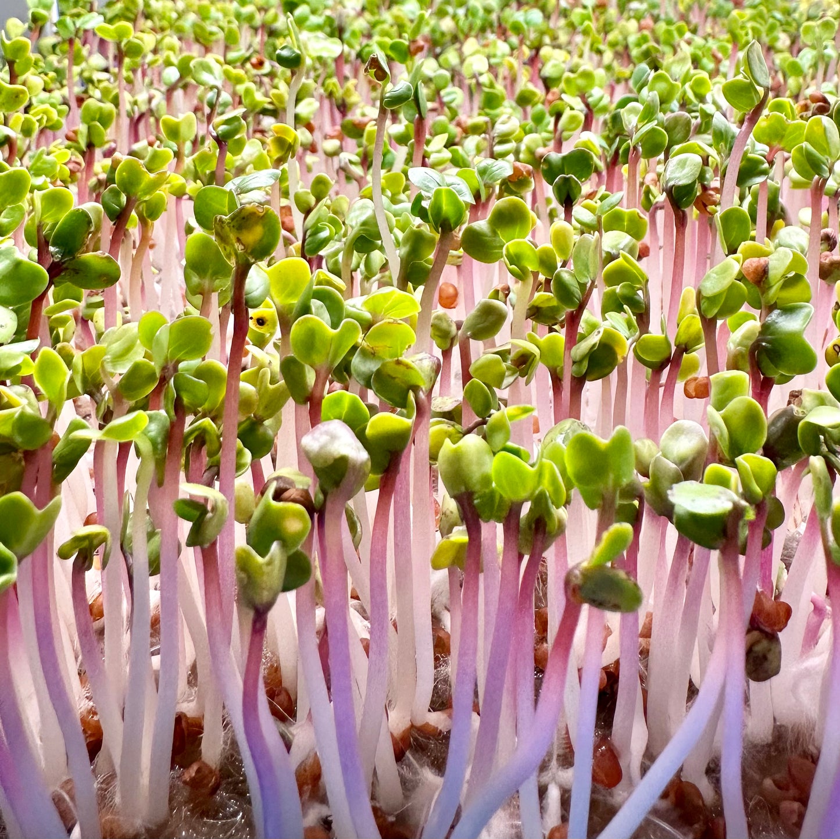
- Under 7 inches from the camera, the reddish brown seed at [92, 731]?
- Yes
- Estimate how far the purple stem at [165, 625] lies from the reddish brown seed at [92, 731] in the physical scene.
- Approx. 0.4 inches
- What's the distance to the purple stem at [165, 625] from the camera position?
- Approx. 2.7 inches
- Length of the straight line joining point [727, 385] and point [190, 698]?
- Approx. 1.6 inches
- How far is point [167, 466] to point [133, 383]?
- Approx. 0.2 inches
